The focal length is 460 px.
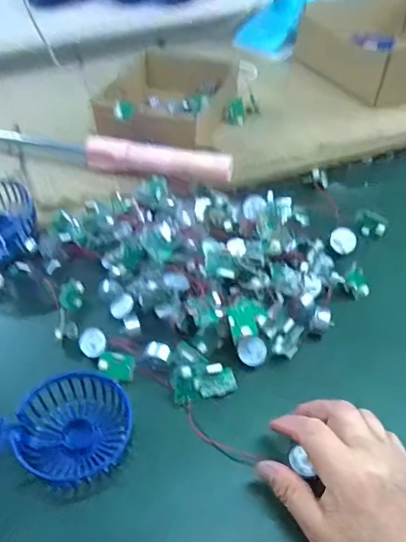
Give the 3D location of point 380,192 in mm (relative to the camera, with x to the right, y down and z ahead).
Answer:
(199, -84, 573)

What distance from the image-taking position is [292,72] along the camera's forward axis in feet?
2.492

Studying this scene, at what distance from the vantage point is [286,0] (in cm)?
78.1

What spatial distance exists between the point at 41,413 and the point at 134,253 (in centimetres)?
17.0

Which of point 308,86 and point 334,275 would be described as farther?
point 308,86

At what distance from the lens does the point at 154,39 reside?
2.736 feet

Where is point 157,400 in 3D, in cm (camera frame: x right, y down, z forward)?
(-3.8, 10.7, 36.9)

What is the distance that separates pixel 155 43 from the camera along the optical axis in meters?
0.826

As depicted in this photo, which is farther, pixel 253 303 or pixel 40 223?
pixel 40 223

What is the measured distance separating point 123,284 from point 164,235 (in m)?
0.061

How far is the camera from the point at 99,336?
1.295ft

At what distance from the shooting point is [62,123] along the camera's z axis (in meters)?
0.812

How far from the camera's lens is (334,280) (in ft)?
1.527

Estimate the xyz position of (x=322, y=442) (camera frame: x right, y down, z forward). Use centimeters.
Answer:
(7.5, 10.9, 29.0)

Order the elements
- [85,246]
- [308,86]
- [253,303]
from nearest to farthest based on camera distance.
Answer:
[253,303], [85,246], [308,86]

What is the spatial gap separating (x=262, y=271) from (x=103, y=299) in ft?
0.491

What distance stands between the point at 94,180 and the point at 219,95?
198 millimetres

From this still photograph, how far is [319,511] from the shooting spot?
0.921ft

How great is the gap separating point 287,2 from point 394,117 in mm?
269

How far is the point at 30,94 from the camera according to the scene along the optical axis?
785mm

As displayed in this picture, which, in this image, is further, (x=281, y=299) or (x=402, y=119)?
(x=402, y=119)

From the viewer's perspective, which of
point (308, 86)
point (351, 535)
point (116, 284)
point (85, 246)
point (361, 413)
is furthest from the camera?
point (308, 86)

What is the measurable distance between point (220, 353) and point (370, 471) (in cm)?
16.1
